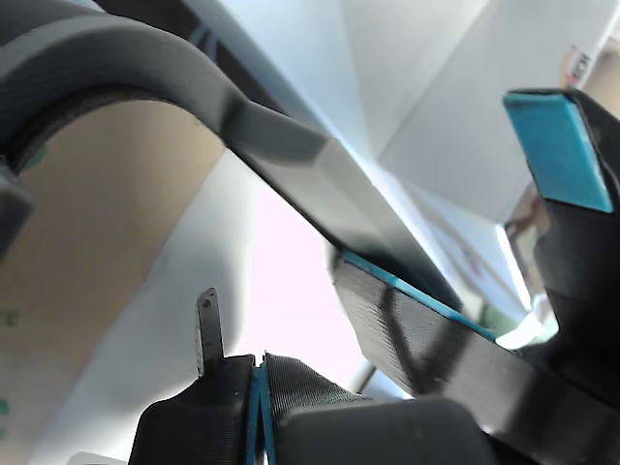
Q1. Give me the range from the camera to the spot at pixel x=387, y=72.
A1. 12.1 in

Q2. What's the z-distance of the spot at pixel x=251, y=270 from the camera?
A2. 5.2 in

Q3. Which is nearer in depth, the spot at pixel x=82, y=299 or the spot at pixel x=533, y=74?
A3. The spot at pixel x=82, y=299

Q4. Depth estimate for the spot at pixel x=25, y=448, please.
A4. 4.0 in

